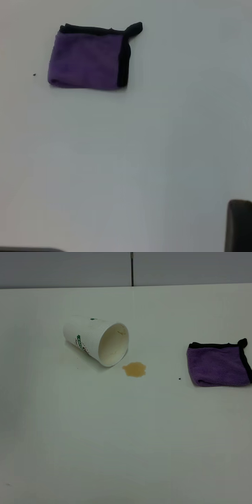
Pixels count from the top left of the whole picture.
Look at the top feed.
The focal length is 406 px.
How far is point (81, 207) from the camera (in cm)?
48.6
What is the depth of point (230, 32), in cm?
63.2
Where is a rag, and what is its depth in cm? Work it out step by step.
Pixel: (90, 60)
Edges: (52, 51), (129, 57)
Apparent span = sqrt((129 - 52)^2 + (57 - 51)^2) = 77 px
Physical span ≈ 11.2 cm
Depth = focal length * physical span / apparent span = 406 * 11.2 / 77 = 59.1 cm
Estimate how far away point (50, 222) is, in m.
0.477
